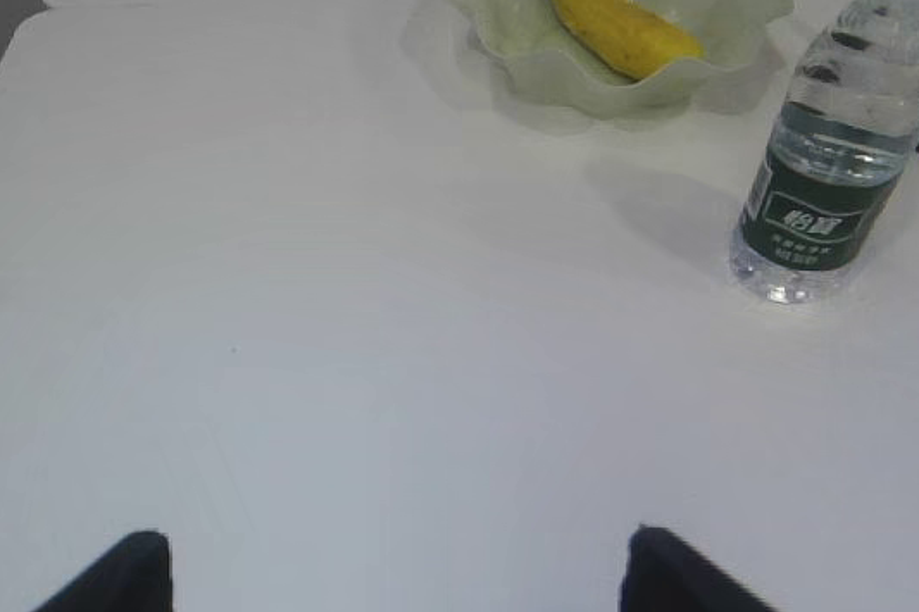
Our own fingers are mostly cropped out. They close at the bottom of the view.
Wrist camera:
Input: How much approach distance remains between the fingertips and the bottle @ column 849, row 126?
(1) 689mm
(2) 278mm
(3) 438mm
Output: 2
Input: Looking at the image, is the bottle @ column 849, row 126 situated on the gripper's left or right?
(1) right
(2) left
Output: 1
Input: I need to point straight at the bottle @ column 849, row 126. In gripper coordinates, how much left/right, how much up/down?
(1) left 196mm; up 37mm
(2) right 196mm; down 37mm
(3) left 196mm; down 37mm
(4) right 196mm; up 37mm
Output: 4
